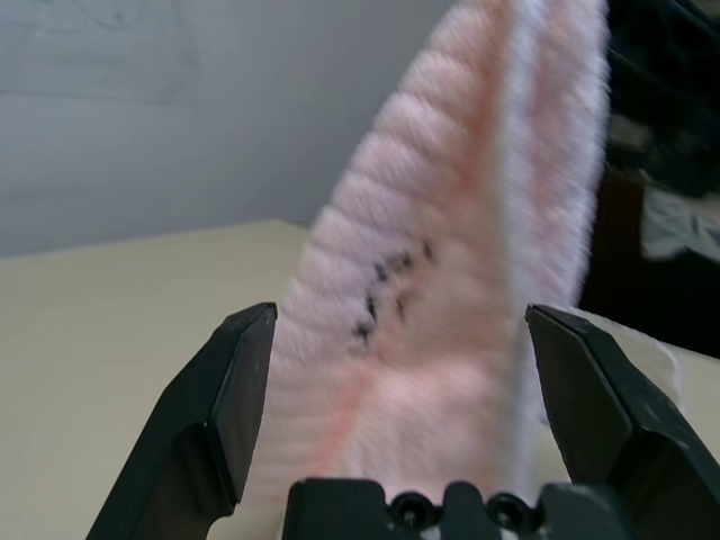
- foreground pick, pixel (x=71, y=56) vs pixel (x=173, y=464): pixel (x=173, y=464)
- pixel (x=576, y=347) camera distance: 97 millimetres
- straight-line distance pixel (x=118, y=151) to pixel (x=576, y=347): 1274 millimetres
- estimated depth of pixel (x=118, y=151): 1126 millimetres
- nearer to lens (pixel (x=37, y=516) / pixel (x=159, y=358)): pixel (x=37, y=516)
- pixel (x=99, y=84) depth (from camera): 1049 millimetres
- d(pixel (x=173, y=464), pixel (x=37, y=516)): 330 millimetres
